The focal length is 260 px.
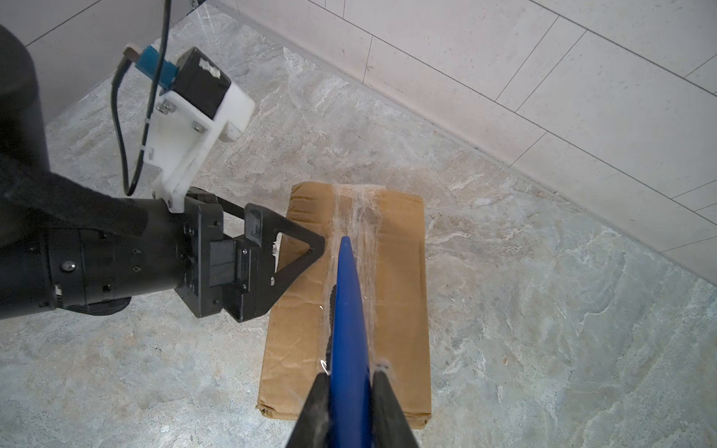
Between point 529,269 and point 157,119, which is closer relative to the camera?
point 157,119

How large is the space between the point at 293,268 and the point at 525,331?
0.380 metres

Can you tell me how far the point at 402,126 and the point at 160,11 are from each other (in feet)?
1.775

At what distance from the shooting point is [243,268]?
6.01 inches

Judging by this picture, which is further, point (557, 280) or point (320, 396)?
point (557, 280)

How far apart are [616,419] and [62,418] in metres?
0.710

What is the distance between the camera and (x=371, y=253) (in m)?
0.225

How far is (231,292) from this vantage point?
0.155 m

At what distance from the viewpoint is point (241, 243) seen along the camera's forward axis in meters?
0.153

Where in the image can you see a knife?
[348,311]

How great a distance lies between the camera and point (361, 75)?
54.2 cm

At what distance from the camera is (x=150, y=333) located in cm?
30.5

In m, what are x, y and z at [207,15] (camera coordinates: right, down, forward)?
(-0.304, -0.390, 0.530)

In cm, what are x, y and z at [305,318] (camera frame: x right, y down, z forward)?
(-4.3, 7.1, 19.8)

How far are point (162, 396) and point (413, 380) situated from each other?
0.302 meters

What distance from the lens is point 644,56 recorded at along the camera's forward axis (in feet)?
1.126

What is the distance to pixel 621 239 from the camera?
484 millimetres

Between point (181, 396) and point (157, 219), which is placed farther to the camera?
point (181, 396)
